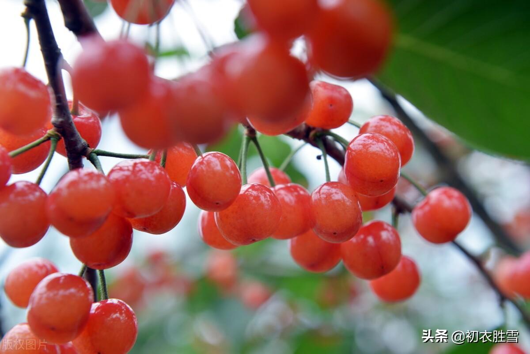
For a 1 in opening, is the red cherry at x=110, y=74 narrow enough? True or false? true
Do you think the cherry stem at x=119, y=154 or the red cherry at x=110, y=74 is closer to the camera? the red cherry
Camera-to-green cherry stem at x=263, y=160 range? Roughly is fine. about 7 in
